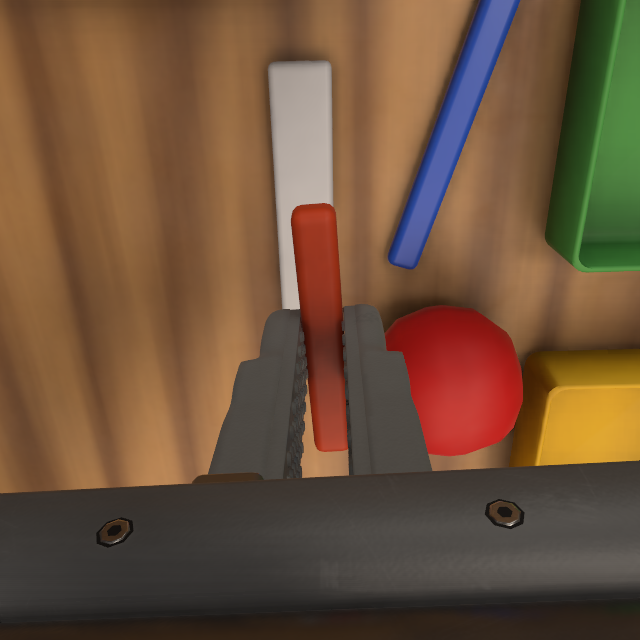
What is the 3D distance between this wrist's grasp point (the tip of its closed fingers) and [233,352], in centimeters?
15.0

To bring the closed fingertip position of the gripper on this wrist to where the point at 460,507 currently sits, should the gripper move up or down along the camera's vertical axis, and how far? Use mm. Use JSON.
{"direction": "down", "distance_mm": 19}

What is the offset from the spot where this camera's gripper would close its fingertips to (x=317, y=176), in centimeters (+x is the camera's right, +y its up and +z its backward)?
(-0.3, 7.2, -8.8)

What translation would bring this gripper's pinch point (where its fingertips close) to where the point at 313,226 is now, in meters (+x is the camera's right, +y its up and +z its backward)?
(-0.003, 0.029, 0.025)

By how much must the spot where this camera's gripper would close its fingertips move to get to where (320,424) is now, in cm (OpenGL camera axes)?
(-0.1, -2.8, -0.3)

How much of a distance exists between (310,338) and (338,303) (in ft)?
0.044

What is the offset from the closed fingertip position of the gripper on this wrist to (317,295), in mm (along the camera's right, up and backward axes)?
(-2, 12, 17)

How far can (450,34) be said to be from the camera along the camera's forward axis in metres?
0.232

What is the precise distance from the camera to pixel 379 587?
0.060m

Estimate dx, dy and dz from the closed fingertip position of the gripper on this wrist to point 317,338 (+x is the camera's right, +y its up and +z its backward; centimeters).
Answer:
(-0.2, 0.0, 1.1)

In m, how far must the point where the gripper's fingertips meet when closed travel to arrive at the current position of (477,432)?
0.112

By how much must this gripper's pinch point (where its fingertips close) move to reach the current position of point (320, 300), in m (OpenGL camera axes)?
(-0.001, 0.010, 0.016)

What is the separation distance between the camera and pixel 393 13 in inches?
9.00

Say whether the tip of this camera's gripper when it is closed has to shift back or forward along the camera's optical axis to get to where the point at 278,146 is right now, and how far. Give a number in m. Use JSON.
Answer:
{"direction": "forward", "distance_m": 0.082}

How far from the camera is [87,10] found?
230mm

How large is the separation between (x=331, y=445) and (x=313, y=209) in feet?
0.248

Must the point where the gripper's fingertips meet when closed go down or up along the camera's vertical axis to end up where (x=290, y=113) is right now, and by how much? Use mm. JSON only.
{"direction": "up", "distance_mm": 97}

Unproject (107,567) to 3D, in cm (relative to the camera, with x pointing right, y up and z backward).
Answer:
(-2.6, -3.0, -6.5)

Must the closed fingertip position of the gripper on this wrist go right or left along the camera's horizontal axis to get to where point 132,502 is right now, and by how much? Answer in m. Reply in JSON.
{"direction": "left", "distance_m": 0.028}
